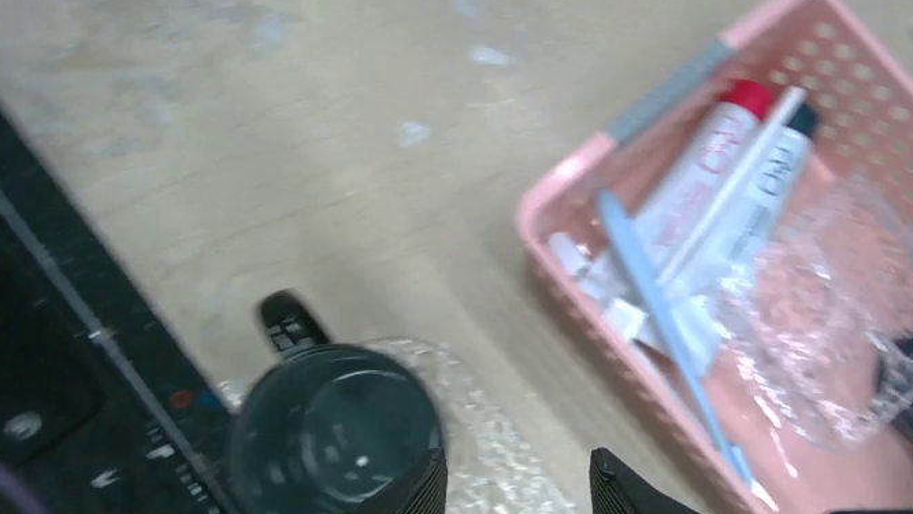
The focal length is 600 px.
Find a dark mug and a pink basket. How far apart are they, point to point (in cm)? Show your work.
Dark mug: pixel (327, 437), depth: about 25.6 cm
Pink basket: pixel (581, 191), depth: about 30.6 cm
Offset across the image: about 16.2 cm
Depth offset = 30.6 - 25.6 = 5.0 cm
Total distance = sqrt(offset across the image^2 + depth offset^2) = sqrt(16.2^2 + 5.0^2) = 17.0 cm
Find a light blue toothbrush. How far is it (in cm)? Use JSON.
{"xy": [659, 307], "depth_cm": 33.0}
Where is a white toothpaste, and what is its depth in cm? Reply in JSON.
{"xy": [756, 198], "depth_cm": 34.1}
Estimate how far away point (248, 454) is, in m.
0.246
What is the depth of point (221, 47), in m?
0.359
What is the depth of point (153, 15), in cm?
35.8
